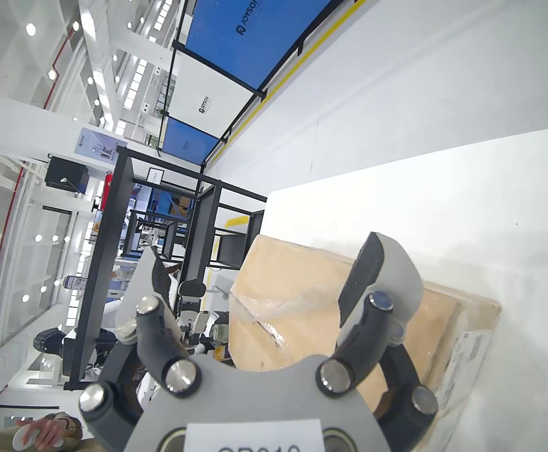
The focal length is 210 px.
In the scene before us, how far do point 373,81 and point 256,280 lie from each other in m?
1.481

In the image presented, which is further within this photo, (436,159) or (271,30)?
(271,30)

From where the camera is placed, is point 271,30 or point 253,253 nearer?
point 253,253

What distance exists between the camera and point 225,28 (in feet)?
6.254

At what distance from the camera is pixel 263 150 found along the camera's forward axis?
234.1cm

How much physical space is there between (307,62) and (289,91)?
12.37 inches

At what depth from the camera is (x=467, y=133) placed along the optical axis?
0.748 meters

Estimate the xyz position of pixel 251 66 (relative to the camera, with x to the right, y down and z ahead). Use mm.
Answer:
(-162, -1921, 2332)

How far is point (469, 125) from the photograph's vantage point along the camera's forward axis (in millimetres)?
746

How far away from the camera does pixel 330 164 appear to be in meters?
1.392

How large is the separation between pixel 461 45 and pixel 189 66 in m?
2.558

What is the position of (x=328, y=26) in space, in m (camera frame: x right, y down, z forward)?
(0.588, -1.898, 1.775)

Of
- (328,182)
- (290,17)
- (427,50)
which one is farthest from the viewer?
(290,17)

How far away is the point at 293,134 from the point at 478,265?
1869mm

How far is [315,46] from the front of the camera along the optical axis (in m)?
1.883

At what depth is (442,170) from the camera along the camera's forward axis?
288 mm

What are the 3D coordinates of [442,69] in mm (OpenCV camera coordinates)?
(822, -748, 862)

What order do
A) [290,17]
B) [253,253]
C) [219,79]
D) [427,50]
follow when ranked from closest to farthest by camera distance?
[253,253], [427,50], [290,17], [219,79]

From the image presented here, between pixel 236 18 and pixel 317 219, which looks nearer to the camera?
pixel 317 219

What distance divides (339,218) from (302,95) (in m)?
1.936

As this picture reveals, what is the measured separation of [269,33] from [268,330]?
2.646 metres

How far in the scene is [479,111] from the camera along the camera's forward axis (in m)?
0.720

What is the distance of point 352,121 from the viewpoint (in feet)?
4.248
